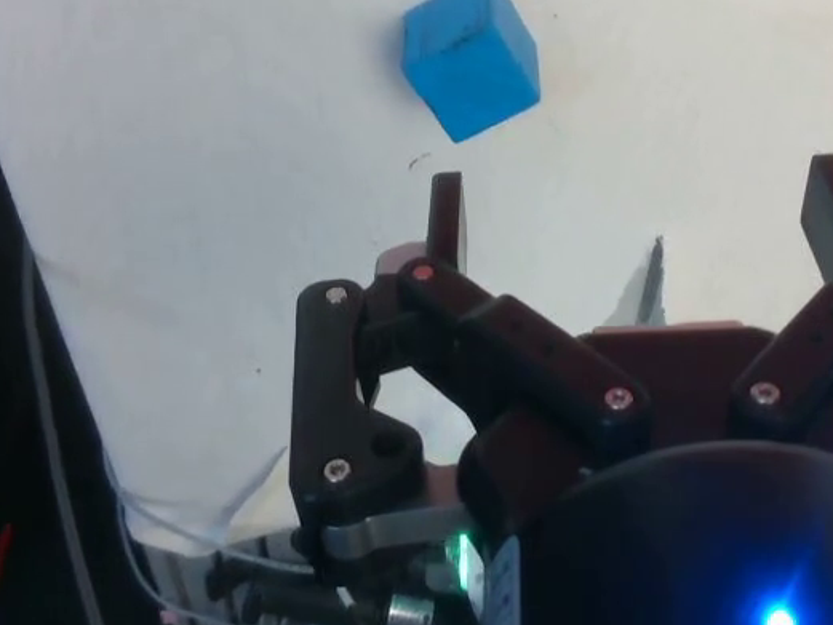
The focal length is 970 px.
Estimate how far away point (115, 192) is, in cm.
55.2
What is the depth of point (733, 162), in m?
0.55
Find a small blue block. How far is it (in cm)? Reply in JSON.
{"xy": [469, 61], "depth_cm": 44.1}
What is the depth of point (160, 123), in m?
0.52
